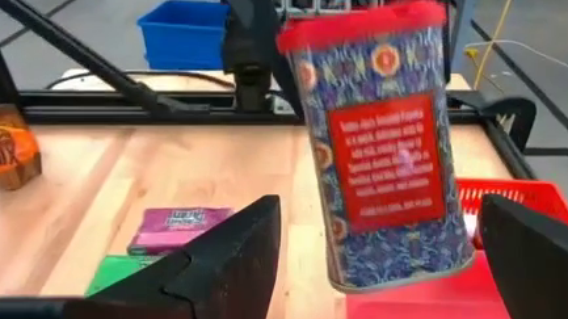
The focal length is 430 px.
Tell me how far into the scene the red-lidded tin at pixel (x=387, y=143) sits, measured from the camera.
About 115 mm

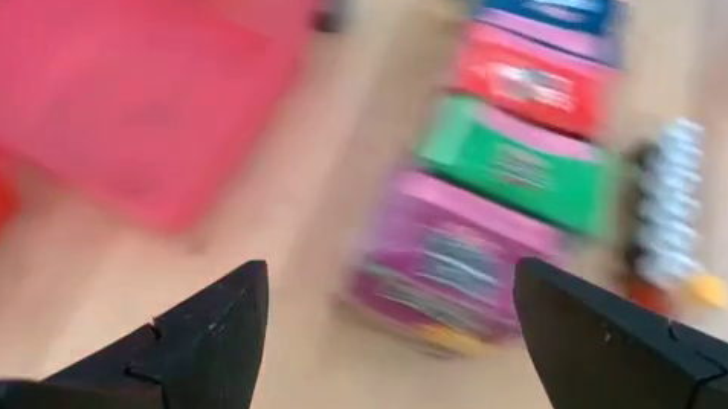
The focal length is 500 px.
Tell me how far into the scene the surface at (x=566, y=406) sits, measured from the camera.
About 89 mm

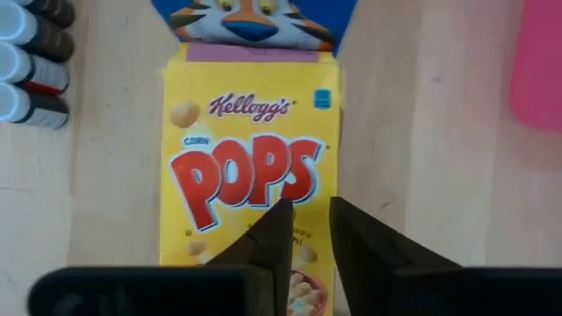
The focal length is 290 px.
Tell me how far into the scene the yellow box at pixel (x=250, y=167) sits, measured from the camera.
About 108 mm

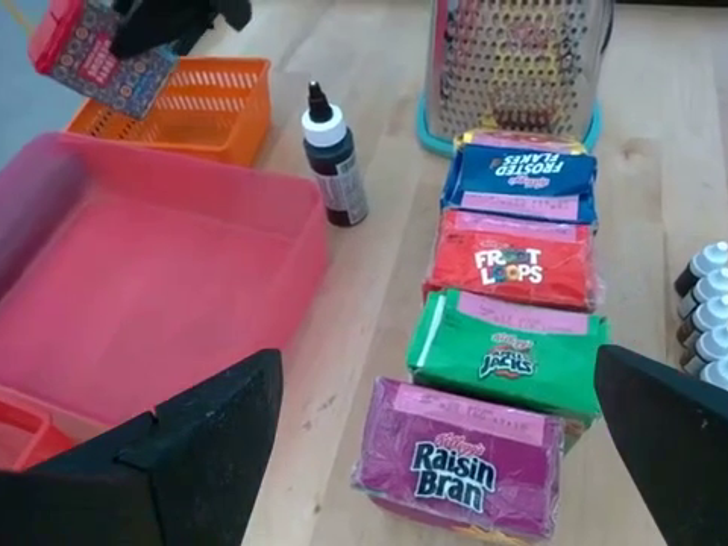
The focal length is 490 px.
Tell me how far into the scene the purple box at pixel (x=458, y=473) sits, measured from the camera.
About 168 mm

